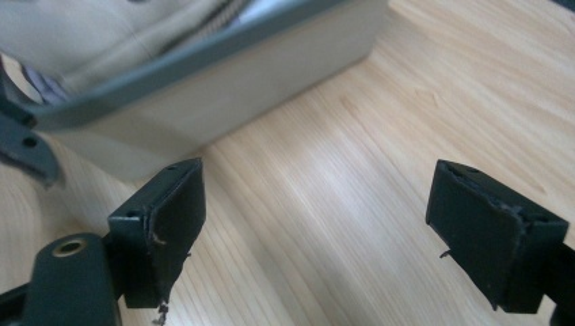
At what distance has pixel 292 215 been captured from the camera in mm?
192

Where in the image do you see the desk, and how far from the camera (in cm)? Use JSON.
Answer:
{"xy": [380, 136], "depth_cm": 21.9}

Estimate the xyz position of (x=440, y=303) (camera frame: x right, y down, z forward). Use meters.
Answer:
(0.087, 0.079, 0.165)

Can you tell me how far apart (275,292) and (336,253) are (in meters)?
0.043

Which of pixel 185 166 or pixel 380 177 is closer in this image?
pixel 185 166

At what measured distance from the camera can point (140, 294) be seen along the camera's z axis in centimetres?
6.8

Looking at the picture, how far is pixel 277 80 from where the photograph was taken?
205mm

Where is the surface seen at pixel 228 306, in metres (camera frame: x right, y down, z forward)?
(-0.033, 0.081, 0.167)

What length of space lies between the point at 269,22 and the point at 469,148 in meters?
0.165

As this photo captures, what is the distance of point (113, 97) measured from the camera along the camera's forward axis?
0.137 meters

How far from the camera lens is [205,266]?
0.178m

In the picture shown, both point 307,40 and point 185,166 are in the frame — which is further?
point 307,40

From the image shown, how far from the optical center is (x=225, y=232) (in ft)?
0.616

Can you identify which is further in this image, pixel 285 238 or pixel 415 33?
pixel 415 33

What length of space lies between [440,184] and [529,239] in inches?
1.15

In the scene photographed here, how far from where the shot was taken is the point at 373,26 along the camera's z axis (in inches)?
8.77

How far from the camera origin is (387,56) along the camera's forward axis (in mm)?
260

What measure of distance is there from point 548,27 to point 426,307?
0.933 ft
